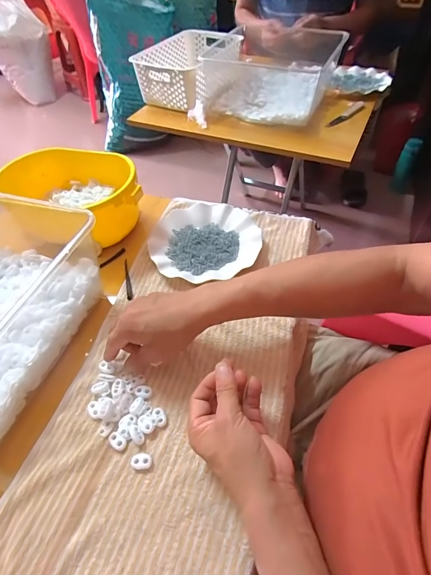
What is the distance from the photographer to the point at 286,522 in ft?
0.896

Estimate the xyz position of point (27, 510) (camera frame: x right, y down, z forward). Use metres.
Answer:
(-0.193, 0.228, 0.346)

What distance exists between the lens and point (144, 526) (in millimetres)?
334

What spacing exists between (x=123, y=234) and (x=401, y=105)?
1486 mm

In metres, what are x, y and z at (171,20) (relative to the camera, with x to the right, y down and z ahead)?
(-0.185, -1.127, 1.427)

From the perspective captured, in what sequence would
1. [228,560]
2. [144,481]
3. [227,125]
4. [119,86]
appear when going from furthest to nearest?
[119,86] > [227,125] > [144,481] > [228,560]

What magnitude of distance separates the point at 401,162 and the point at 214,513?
160.8 cm

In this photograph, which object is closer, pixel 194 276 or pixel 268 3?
pixel 194 276

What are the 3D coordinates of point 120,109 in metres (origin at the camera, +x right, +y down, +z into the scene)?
(-0.459, -0.860, 1.637)

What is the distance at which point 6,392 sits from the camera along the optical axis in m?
0.377

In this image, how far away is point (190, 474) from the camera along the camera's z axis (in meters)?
0.361

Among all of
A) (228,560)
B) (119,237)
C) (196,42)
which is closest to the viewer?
(228,560)

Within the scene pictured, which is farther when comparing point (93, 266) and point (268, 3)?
point (268, 3)

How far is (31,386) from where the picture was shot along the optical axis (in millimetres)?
410

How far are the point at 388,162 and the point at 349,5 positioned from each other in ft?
2.345

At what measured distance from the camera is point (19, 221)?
0.577 meters

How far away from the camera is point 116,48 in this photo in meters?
1.453

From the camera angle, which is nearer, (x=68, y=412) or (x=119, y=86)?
(x=68, y=412)

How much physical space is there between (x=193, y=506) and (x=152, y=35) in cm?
167.2

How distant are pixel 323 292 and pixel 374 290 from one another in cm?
5.4

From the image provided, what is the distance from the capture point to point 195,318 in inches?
15.02

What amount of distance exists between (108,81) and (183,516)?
1799 millimetres

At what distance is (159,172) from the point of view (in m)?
1.683
